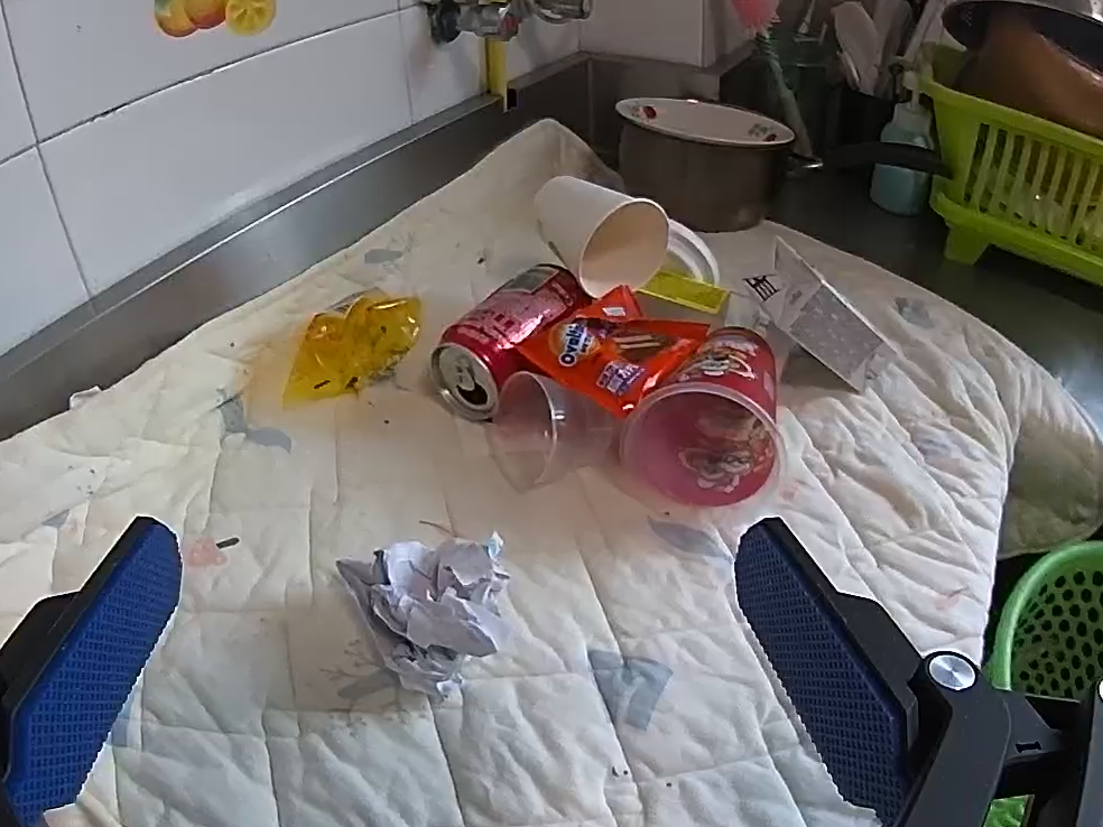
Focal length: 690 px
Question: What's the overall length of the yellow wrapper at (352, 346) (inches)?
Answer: 4.1 inches

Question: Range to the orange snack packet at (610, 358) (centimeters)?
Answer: 39.5 centimeters

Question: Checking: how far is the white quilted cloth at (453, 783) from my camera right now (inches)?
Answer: 10.0 inches

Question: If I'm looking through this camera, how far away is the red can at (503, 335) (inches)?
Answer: 16.4 inches

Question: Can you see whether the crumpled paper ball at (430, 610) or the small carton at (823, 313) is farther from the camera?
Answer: the small carton

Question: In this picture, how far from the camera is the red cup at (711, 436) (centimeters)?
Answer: 41.7 centimeters

